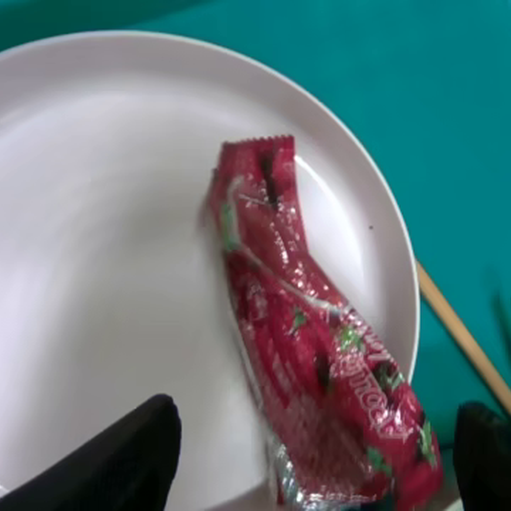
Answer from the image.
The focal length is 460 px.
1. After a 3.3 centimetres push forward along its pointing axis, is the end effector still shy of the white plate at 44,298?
yes
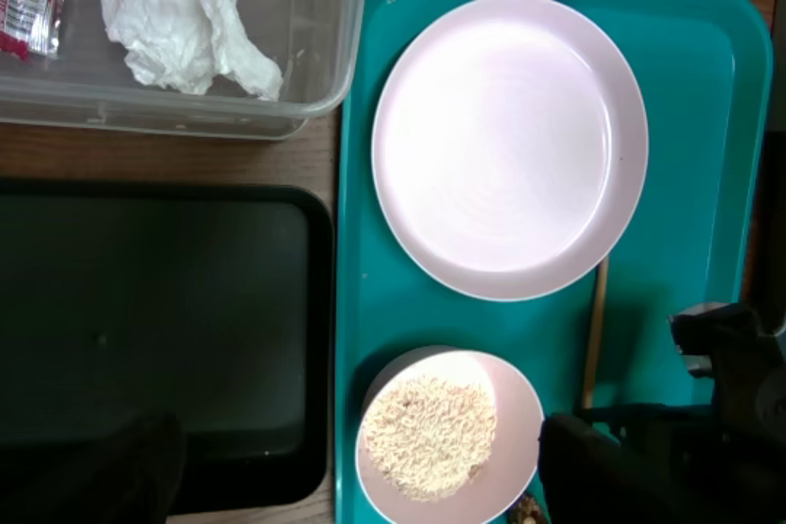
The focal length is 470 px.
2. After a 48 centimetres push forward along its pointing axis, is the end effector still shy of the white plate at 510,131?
no
